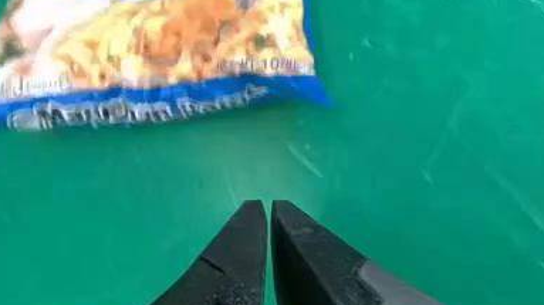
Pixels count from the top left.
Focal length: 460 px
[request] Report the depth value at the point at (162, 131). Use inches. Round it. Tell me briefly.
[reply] Estimated at 7 inches.
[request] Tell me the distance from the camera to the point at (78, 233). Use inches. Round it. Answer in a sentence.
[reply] I'd say 7 inches.
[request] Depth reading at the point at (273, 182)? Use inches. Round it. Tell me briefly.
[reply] Approximately 7 inches.
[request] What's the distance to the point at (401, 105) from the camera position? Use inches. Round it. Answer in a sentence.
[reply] I'd say 7 inches.
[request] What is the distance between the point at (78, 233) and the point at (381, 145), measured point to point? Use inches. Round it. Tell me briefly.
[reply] Estimated: 5 inches.
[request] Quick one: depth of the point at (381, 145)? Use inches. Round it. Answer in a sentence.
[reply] It's 7 inches away.
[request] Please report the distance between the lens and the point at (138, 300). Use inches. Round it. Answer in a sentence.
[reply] It's roughly 7 inches from the lens.
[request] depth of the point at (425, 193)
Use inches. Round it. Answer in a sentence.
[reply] That's 6 inches.
